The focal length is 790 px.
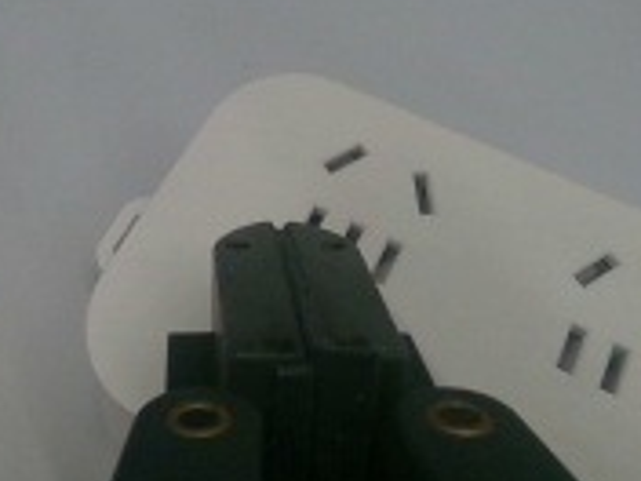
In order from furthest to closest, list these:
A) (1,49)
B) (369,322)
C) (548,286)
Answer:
(1,49)
(548,286)
(369,322)

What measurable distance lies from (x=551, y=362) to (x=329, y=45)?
96 mm

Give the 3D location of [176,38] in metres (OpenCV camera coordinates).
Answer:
(-0.034, -0.047, 0.182)

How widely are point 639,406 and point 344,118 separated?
0.063 metres

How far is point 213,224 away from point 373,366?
0.184 ft

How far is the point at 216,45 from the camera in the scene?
18.3 cm

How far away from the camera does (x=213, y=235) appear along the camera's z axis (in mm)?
124

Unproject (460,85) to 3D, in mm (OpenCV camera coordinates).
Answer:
(31, -35, 186)

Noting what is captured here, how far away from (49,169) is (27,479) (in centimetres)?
6.4

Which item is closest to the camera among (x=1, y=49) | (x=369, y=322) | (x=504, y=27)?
(x=369, y=322)

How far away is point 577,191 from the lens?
137mm

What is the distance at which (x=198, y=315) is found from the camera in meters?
0.117

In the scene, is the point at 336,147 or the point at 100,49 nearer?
the point at 336,147

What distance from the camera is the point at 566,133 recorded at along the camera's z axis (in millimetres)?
183

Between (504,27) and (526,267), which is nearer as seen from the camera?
(526,267)

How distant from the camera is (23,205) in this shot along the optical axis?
157mm

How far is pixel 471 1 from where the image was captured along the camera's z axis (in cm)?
19.9

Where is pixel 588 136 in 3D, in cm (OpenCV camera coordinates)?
(5.7, -2.3, 18.4)

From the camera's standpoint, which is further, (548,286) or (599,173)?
(599,173)

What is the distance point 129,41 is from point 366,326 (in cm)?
12.5

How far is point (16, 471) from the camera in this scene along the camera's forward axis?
13.2 cm

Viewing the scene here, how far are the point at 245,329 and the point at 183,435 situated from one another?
1.4 centimetres

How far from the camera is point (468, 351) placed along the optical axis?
0.121m
